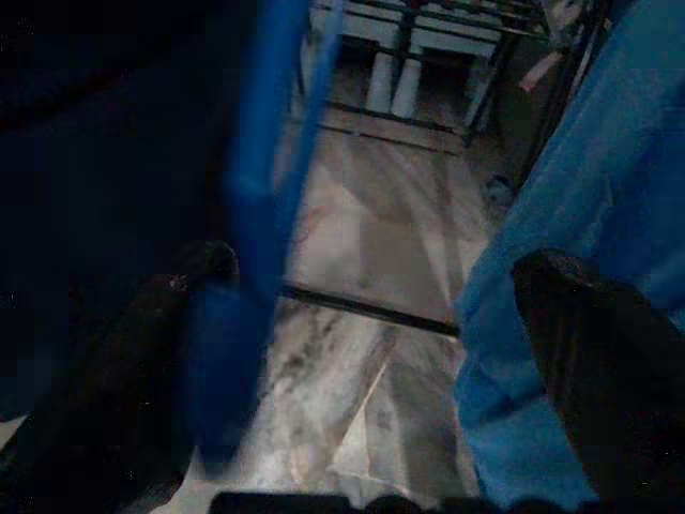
Give the depth of the surface at (572,287) relative to the camera.
80 mm
Tell me if the surface at (141,487) is beyond 130 mm from the camera. Yes or no?
No
What's the length of the vector from the surface at (572,287) to the surface at (191,283)?
69 mm
Need the camera-distance difference: the surface at (453,238) minus the surface at (609,410).
922 mm
For the surface at (456,233) and the surface at (390,315), which is farther from the camera?
The surface at (456,233)
Estimate how far the surface at (453,238) lies from the surface at (141,487) in the physical scene.
971 mm
What's the camera depth reading for the surface at (191,283)?
76 mm
